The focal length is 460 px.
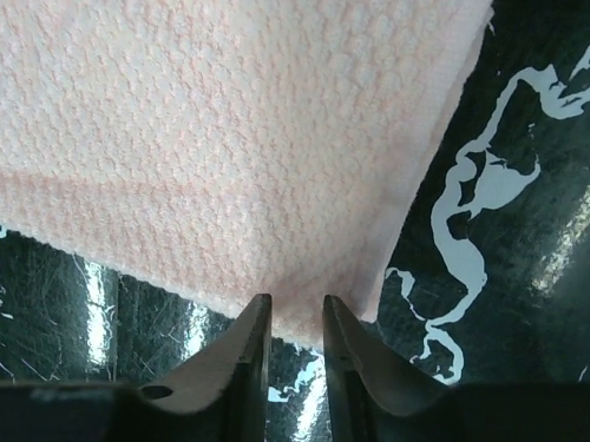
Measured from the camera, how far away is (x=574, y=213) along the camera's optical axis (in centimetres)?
13.3

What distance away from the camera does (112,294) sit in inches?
7.79

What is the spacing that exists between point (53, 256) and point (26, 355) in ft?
0.25

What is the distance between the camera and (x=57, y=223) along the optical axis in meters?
0.16

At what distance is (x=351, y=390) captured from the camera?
0.284 feet

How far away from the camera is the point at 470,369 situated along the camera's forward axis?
0.17m

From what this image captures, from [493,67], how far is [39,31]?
0.13 m

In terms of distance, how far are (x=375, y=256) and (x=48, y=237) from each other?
0.12m

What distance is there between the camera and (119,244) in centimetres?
16.1

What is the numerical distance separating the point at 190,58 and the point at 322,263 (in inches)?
2.88

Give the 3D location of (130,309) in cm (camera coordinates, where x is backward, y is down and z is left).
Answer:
(-19.9, 3.8, 7.1)

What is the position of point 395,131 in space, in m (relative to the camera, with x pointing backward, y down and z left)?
(-0.130, -0.025, -0.028)

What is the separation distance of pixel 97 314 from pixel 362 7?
6.63 inches

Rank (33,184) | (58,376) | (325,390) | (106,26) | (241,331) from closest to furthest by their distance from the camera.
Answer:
(241,331), (106,26), (33,184), (325,390), (58,376)

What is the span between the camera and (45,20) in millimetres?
135

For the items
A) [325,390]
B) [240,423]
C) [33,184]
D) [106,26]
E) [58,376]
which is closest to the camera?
[240,423]

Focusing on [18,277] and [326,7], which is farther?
[18,277]

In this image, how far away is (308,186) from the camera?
14.0 centimetres

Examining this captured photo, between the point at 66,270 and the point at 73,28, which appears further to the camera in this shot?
the point at 66,270

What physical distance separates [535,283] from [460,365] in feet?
0.14

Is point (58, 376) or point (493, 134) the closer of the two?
point (493, 134)

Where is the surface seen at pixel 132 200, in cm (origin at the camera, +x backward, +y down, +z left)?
(-15.4, -0.7, 5.4)

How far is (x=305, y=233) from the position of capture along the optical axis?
147mm
